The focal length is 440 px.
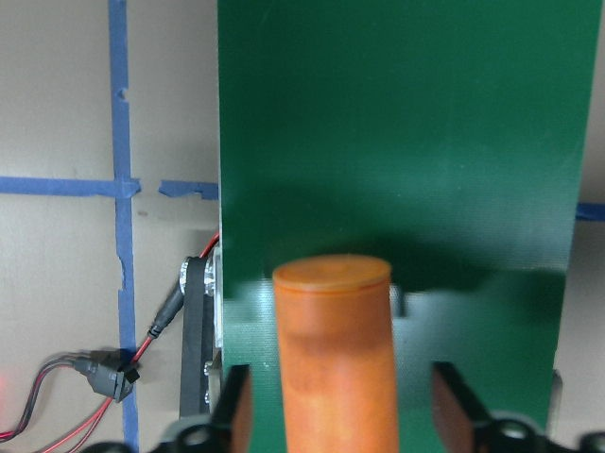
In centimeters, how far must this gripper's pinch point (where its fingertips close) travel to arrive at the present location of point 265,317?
4.7

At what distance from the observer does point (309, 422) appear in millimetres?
158

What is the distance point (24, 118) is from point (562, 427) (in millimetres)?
384

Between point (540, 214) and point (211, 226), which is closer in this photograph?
point (540, 214)

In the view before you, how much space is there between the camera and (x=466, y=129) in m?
0.176

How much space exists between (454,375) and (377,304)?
3.5cm

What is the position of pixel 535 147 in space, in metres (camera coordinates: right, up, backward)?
(0.092, 0.032, -0.176)

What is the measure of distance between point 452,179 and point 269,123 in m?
0.078

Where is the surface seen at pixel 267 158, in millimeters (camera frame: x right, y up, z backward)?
(-16, 28, -179)

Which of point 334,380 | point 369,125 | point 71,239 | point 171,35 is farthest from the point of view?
point 71,239

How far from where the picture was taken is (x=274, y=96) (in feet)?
0.574

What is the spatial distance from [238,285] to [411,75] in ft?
0.369

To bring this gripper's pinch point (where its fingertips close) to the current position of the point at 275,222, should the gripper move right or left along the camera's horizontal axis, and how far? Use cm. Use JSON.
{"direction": "left", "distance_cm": 2.5}

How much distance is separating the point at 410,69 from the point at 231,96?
0.072 m

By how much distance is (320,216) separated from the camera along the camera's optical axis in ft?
0.600

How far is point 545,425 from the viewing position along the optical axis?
19.7cm

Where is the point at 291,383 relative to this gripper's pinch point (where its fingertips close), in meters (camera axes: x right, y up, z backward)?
(-0.017, 0.000, -0.002)

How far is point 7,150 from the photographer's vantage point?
0.256 m

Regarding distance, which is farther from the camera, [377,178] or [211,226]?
[211,226]

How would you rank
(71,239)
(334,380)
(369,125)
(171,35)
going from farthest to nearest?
(71,239), (171,35), (369,125), (334,380)

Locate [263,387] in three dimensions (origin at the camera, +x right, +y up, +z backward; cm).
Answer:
(-2.0, -7.3, -19.7)

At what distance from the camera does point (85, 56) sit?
0.245 meters

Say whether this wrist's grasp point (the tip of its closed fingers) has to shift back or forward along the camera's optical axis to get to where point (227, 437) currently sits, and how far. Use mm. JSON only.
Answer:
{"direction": "back", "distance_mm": 41}

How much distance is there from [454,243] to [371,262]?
0.039 m

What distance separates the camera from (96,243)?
0.265 metres

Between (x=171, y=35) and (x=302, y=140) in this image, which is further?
(x=171, y=35)

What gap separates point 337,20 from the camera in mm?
170
